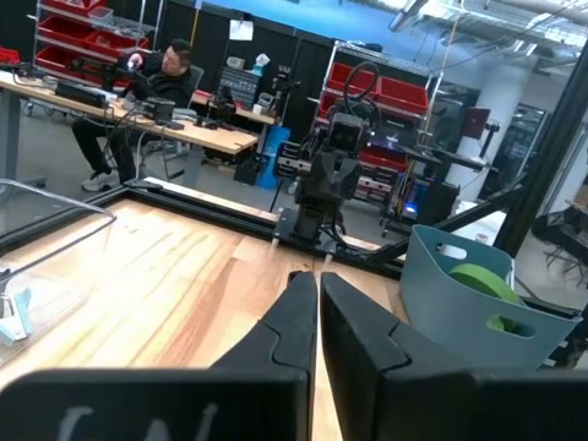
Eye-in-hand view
(1) What's the additional depth of the person at [152, 80] compared with the spot at pixel [414, 270], in centimeters? Answer in JSON.
Solution: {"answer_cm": 213}
(2) Report the depth value at the spot at pixel [537, 376]. (in centimeters) Answer in JSON.
Solution: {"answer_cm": 4}
(3) Estimate how far the person at [152, 80] lies from the spot at pixel [414, 270] in the physical scene. (in centimeters) Answer in JSON.
Solution: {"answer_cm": 266}
(4) In this picture, how far from the camera is the spot at pixel [103, 131], in centimeters? Answer in JSON.
Solution: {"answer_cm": 289}
(5) If you measured from the camera, how much farther would the spot at pixel [473, 60] be than the spot at pixel [153, 66], in centimeters? Answer in JSON.
Solution: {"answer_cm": 182}
(6) Which has the larger depth value, the spot at pixel [417, 210] or the spot at pixel [53, 321]? Answer in JSON.
Solution: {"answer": "spot at pixel [417, 210]"}
(7) Calculate the distance from the spot at pixel [53, 321] to the spot at pixel [537, 376]. (in centimeters) Answer in JSON.
Solution: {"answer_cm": 45}
